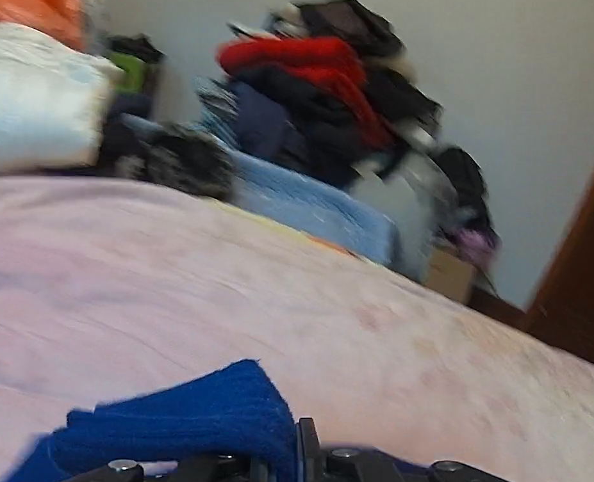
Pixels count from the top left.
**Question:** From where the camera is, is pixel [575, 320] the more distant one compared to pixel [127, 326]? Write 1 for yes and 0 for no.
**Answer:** 1

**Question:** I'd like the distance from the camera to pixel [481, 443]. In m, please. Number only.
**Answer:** 0.36

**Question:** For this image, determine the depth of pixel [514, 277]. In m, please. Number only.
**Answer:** 2.24

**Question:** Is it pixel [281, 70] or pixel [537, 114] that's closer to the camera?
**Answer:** pixel [281, 70]

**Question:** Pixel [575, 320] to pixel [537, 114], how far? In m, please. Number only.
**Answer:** 1.06

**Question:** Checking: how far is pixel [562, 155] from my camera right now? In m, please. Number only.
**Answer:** 2.04

